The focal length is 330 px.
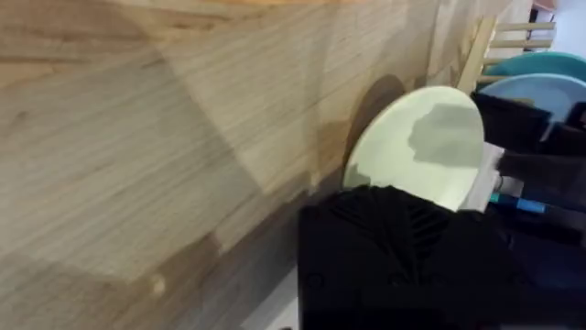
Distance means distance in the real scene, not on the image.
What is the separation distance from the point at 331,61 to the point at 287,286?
0.115m

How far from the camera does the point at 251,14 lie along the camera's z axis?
0.116m

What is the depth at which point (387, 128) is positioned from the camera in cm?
19.9

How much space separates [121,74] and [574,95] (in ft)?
1.299

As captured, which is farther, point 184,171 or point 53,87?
point 184,171

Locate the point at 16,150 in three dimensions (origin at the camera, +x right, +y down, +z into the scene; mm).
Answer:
(-60, -4, 73)

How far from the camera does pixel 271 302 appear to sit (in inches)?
6.48

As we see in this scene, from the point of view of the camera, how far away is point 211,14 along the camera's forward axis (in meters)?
0.103

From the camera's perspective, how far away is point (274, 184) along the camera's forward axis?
14.6 cm

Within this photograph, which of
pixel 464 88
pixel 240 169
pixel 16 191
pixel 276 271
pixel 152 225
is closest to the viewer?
pixel 16 191

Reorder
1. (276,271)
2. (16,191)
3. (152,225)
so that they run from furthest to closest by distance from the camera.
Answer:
(276,271), (152,225), (16,191)

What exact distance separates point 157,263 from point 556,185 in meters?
0.198

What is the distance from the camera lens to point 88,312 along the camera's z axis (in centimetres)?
9.3

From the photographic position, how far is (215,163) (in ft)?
0.386

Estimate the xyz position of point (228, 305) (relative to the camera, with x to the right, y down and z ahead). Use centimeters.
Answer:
(-2.6, 5.7, 14.0)

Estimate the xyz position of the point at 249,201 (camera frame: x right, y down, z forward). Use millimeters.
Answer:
(-17, 13, 136)

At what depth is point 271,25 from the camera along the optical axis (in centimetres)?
12.5

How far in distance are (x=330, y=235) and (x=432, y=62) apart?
20.8cm

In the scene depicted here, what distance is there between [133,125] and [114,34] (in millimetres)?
23

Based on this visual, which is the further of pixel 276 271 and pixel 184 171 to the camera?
pixel 276 271

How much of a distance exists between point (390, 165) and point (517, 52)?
0.609 metres

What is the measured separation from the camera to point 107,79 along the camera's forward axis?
0.275 ft
